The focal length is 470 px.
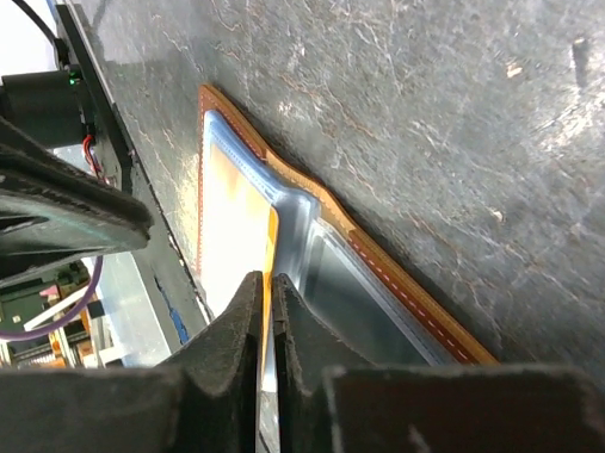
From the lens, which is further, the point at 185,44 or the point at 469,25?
the point at 185,44

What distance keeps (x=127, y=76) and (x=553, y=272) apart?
280 millimetres

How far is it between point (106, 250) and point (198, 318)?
0.121 meters

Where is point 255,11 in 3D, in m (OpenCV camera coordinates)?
(-0.015, -0.067, 0.144)

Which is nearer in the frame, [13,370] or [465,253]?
[13,370]

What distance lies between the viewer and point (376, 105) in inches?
4.36

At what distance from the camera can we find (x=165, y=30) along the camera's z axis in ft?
0.702

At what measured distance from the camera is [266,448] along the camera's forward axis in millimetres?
240

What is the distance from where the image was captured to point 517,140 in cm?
8.4

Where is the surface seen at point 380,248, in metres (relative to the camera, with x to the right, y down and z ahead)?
(0.020, 0.006, 0.121)

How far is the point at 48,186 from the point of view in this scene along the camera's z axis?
159 mm

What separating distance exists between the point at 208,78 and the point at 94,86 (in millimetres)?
219

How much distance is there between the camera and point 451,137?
0.095m

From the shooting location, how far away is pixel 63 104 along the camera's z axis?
0.355m

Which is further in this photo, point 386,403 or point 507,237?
point 507,237

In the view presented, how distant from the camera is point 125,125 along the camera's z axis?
0.329 m

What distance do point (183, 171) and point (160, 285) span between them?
0.130 m

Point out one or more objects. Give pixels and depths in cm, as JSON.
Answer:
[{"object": "card", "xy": [236, 208], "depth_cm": 16.8}]
